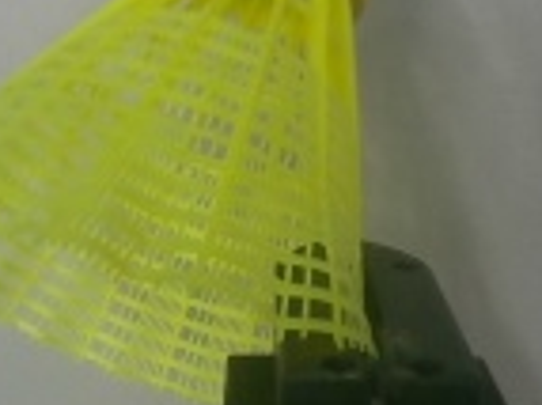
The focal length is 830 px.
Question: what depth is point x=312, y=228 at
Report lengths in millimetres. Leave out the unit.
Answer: 91

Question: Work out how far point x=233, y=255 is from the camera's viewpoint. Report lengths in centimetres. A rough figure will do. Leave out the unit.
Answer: 9

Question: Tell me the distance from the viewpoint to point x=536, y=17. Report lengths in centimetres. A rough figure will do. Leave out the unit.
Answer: 15

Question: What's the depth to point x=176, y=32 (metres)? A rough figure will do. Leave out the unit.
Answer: 0.09

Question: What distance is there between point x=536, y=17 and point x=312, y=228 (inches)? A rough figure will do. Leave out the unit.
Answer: 3

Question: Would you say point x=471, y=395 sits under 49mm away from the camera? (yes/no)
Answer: No

